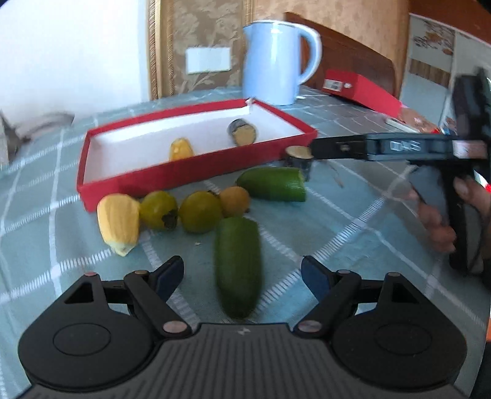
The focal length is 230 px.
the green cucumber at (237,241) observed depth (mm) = 150
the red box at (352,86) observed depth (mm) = 628
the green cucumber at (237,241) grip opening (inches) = 1.2
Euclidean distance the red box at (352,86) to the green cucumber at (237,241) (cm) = 73.1
